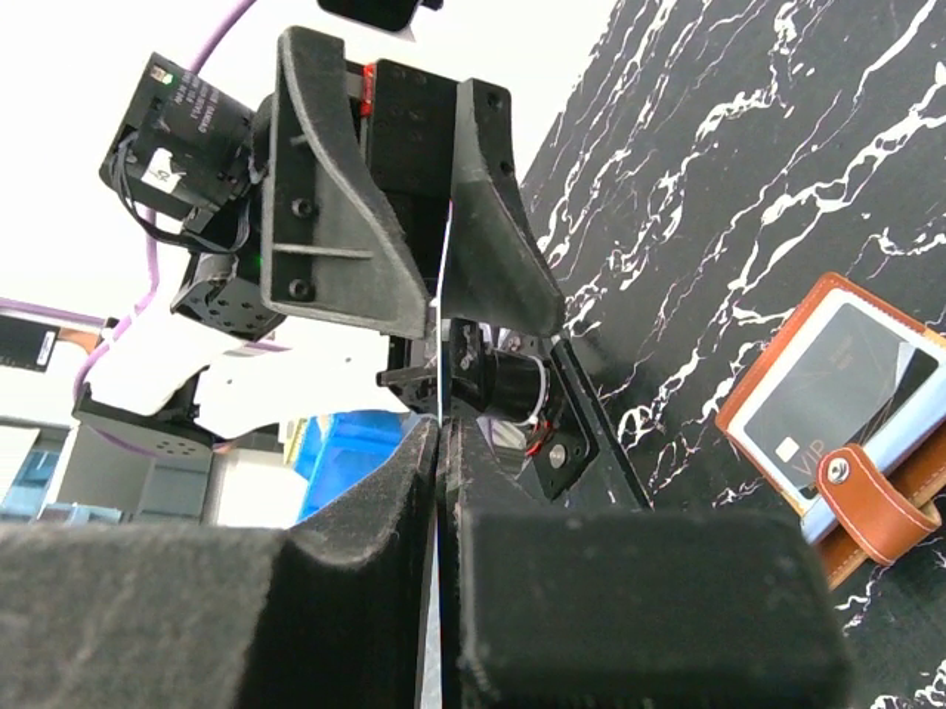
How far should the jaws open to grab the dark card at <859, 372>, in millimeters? 51 millimeters.
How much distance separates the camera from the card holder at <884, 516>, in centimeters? 18.4 centimeters.
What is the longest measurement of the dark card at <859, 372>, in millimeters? 83 millimeters.
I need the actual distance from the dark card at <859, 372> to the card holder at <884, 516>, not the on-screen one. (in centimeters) 10.9 centimeters.
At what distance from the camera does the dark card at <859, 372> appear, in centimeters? 27.0 centimeters.
